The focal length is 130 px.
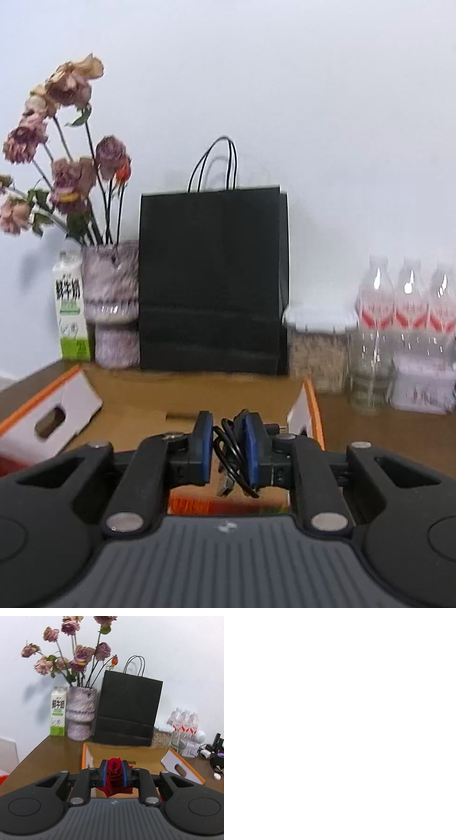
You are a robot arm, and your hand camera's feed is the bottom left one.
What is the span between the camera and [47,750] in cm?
45.3

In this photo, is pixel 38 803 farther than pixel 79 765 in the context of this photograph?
No

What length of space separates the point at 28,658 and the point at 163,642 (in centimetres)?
76.5

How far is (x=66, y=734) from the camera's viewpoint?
0.616m

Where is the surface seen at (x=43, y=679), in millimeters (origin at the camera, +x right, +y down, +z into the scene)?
(-377, -269, 596)

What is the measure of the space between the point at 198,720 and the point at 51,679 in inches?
34.24

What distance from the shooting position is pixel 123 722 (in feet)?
1.810

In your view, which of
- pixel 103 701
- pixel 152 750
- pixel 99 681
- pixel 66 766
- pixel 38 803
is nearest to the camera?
pixel 38 803

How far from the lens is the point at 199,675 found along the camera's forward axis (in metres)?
0.573

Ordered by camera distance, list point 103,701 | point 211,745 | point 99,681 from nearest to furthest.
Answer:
point 103,701, point 99,681, point 211,745

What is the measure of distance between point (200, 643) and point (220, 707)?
434 mm

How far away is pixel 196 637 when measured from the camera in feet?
1.623

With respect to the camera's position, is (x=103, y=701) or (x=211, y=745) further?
(x=211, y=745)

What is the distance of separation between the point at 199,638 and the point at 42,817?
0.925 meters

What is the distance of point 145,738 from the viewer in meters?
0.568

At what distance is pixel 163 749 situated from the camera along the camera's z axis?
18.53 inches

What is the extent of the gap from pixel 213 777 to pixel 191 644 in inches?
27.90

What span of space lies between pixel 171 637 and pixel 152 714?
1.509ft

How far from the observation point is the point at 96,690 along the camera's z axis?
54.4 cm

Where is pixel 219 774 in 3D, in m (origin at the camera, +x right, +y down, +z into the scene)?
(0.508, 0.218, 0.419)

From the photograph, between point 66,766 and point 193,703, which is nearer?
point 66,766

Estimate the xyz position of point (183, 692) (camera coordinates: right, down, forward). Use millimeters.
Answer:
(391, -199, 610)

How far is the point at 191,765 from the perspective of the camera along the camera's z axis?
19.30 inches
